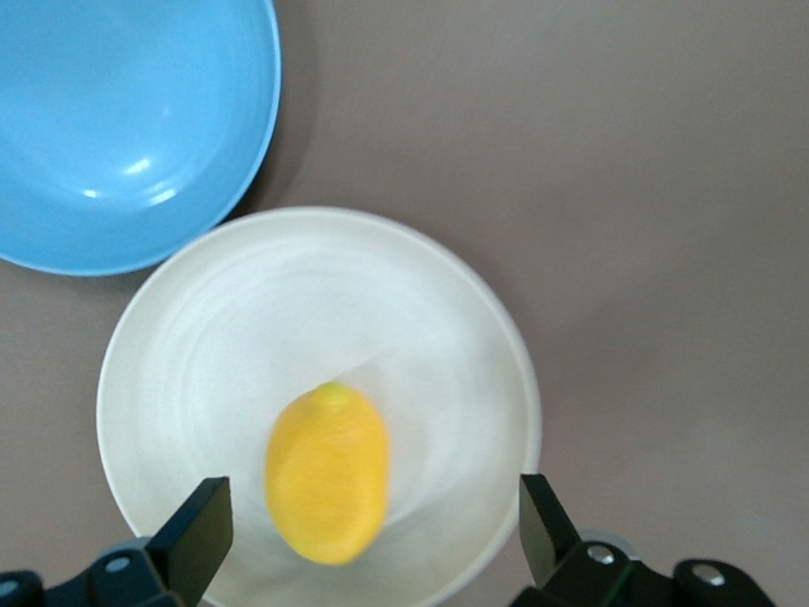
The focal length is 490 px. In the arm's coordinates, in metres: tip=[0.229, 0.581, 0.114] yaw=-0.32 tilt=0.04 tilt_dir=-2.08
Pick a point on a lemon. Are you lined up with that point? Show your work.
Lemon: at (326, 448)
Where the gripper would land: (386, 390)
Error right in the picture ≈ -0.026 m
Error up in the picture ≈ -0.012 m
Picture right, in the arm's axes = (cos(yaw), sin(yaw)) = (cos(-0.32), sin(-0.32)) = (0.949, -0.315)
Picture up, in the arm's axes = (-sin(yaw), cos(yaw)) = (0.315, 0.949)
Move = error right * picture right + error up * picture up = -0.026 * (0.949, -0.315) + (-0.012) * (0.315, 0.949) = (-0.028, -0.003) m
New position = tip + move = (0.229, 0.581) + (-0.028, -0.003) = (0.201, 0.578) m
Distance to move = sqrt((-0.028)^2 + (-0.003)^2) = 0.028 m
Lined up (within 0.02 m)? 0.028 >= 0.02, so no
